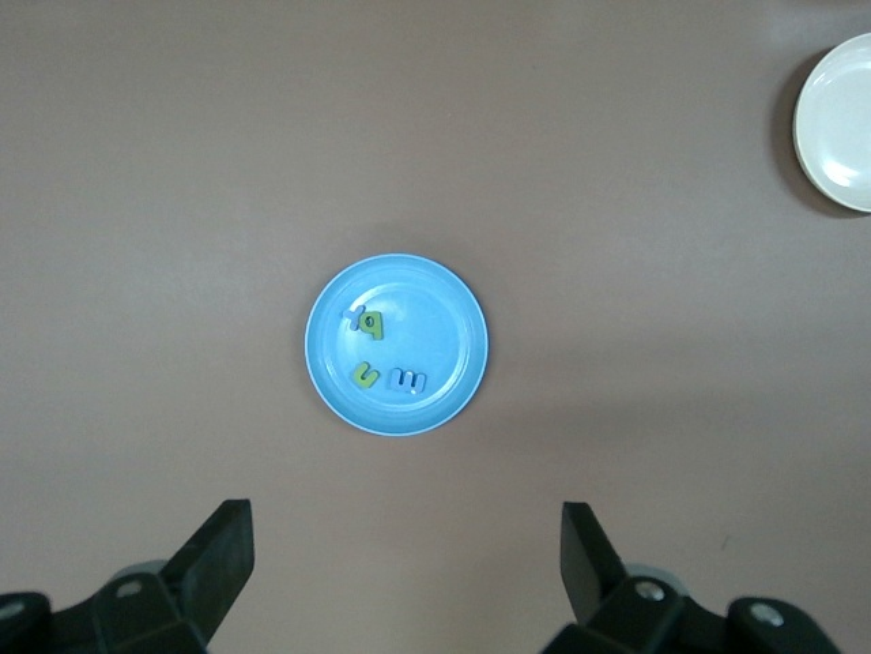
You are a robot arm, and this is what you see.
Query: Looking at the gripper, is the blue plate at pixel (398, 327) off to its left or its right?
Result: left
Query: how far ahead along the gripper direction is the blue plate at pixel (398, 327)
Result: 43.9 cm
